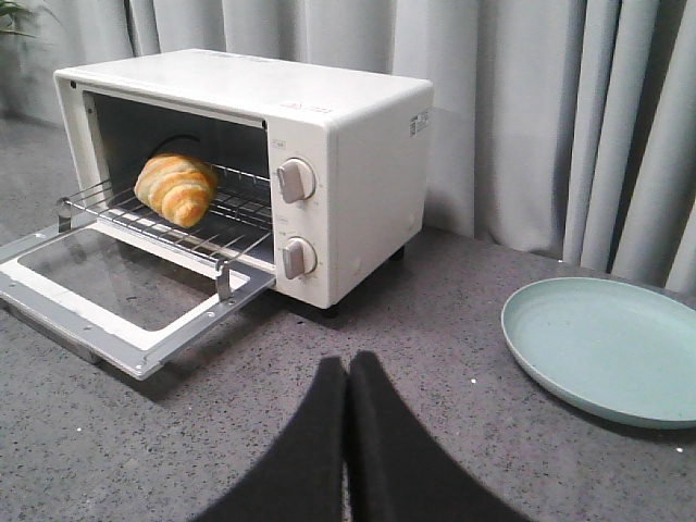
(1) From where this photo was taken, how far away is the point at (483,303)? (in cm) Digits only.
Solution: 56.9
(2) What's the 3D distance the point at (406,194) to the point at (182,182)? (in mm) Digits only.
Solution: 238
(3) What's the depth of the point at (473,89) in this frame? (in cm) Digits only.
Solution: 63.3
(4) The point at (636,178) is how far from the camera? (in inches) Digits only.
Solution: 23.6
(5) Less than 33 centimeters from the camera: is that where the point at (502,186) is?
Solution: No
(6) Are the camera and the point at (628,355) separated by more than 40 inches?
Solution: No
